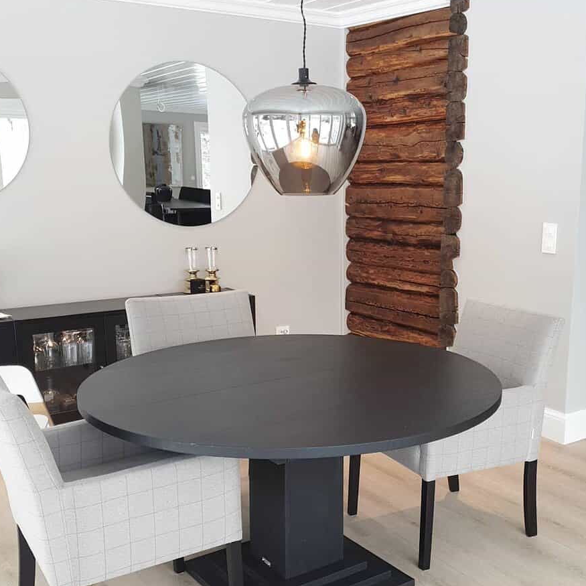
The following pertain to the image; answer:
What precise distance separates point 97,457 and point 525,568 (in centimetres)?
153

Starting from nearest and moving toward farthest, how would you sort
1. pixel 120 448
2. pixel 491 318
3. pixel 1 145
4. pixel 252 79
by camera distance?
pixel 120 448, pixel 491 318, pixel 1 145, pixel 252 79

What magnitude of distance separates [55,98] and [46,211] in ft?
1.98

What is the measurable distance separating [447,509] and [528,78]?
6.98 feet

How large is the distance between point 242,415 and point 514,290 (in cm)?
229

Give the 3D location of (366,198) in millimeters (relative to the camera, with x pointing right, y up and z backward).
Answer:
(476, 611, -4798)

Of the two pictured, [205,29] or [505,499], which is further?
[205,29]

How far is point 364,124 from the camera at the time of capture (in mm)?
1952

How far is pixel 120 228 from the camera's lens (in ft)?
13.9

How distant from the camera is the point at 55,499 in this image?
5.95ft

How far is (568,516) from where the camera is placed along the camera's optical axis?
9.89 ft

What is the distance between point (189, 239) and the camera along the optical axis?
14.6 ft

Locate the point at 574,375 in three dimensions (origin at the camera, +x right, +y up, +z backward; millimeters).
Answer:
(1420, -416, -3746)

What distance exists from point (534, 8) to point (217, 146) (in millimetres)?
1919

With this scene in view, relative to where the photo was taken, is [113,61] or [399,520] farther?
[113,61]

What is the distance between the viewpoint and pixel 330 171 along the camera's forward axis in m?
1.90

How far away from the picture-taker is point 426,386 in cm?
230

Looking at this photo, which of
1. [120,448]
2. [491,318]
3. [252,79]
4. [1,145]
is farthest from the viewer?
[252,79]

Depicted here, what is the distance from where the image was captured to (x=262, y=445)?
72.0 inches

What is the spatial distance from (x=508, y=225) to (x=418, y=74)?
107cm

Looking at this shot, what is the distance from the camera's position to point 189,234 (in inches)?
175

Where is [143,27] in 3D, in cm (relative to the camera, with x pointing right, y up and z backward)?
(-83, 148, -412)

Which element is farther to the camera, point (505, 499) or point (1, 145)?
point (1, 145)
